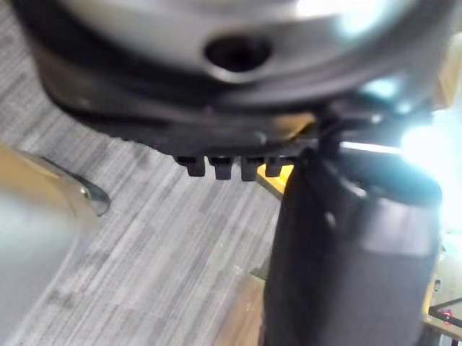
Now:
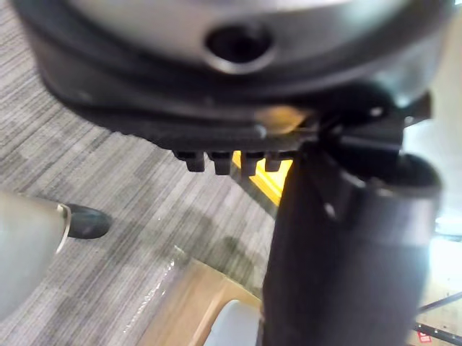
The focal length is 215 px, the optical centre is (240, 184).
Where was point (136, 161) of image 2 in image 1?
[204, 200]
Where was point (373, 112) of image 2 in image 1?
moved
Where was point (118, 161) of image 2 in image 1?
[191, 203]
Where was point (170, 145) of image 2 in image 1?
on the gripper
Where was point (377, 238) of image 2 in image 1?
moved
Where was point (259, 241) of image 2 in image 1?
hidden
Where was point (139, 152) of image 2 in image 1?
[206, 192]
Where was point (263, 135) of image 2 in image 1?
on the gripper
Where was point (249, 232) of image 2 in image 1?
hidden
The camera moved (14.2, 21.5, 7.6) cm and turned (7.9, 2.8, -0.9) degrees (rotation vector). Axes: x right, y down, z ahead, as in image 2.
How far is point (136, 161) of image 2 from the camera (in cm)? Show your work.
Match in image 1: (204, 200)
Lens distortion: small
Without the rotation = (204, 200) rotated by (-7.9, -2.8, 0.9) degrees = (192, 230)
Shift in y = 230 - 161 = 69 px
Pixels from centre = 230 - 184 = 46 px
Depth = (focal length × move down - pixels from centre × move ahead) / shift = (215 × 21.5 - 46 × 7.6) / 69 = (4622.5 - 349.6) / 69 = 4272.9 / 69 = 61.9 cm
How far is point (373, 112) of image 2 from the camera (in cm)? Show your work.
Match in image 1: it moved, so can't triangulate
Depth by eye ≈ 5.3 cm
